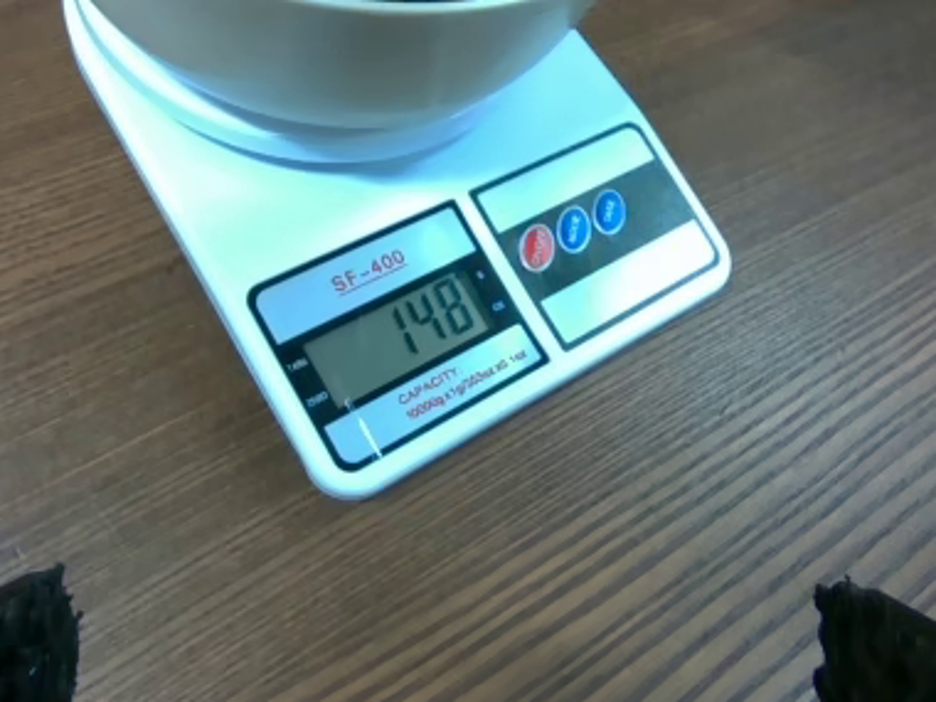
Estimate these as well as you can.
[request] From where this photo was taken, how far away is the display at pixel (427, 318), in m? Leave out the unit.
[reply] 0.224
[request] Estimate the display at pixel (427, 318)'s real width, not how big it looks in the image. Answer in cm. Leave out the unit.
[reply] 2.0
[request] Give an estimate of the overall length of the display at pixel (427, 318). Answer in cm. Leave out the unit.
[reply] 5.0
